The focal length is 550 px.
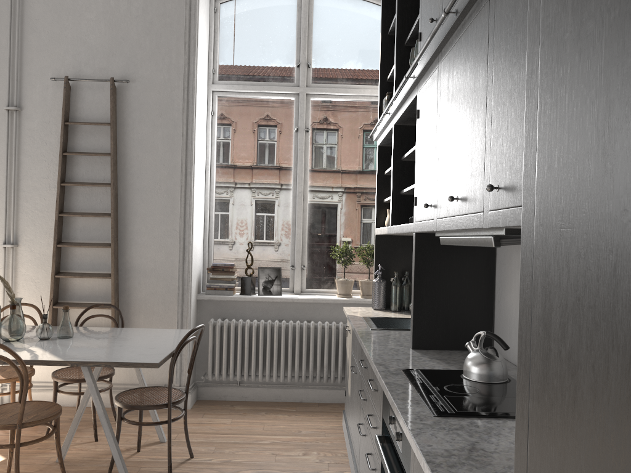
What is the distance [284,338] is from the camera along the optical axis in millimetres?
4784

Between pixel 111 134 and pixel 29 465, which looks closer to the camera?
pixel 29 465

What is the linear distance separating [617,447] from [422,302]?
7.05 ft

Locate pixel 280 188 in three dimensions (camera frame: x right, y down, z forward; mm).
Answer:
(-331, -498, 5189)

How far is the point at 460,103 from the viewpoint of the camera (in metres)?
1.94

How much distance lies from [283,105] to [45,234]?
7.90 feet

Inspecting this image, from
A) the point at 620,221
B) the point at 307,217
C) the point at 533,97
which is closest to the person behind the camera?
the point at 620,221

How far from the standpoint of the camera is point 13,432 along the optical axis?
129 inches

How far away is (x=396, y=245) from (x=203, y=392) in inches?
87.0

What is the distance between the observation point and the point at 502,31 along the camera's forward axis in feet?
5.03

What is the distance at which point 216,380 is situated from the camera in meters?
4.79

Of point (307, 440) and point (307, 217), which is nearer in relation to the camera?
point (307, 440)

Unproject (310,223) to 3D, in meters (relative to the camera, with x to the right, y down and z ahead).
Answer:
(-0.05, -0.16, 5.19)

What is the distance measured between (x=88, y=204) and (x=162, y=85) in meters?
1.19

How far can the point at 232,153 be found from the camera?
5.18 meters

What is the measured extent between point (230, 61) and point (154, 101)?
92 cm

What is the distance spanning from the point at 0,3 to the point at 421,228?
426 centimetres

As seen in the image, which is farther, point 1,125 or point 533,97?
point 1,125

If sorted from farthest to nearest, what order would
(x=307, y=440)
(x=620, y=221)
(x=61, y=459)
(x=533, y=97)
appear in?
(x=307, y=440) > (x=61, y=459) > (x=533, y=97) > (x=620, y=221)

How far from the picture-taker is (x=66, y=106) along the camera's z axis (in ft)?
15.0

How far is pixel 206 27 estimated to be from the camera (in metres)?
4.98

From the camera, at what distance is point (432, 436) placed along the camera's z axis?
150cm

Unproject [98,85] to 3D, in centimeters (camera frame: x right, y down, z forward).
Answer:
(-185, -132, 466)
